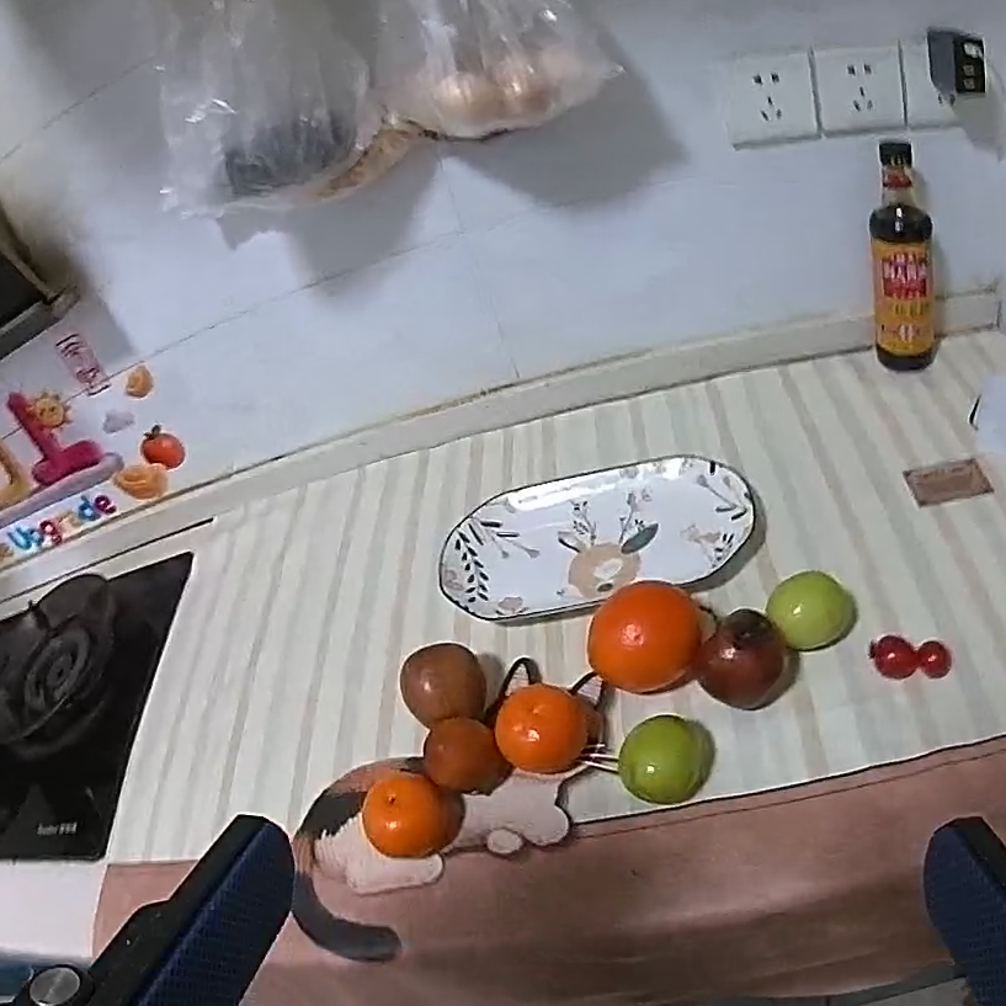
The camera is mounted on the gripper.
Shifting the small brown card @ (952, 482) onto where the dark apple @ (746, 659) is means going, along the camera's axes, 21 centimeters left, 14 centimeters down and 12 centimeters back.
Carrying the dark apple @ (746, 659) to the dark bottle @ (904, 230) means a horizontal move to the right in the frame.
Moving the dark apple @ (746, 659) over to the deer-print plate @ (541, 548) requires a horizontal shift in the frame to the left.
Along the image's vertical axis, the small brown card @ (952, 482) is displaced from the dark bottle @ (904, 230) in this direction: down.
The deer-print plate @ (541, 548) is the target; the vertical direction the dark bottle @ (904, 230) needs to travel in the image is down.
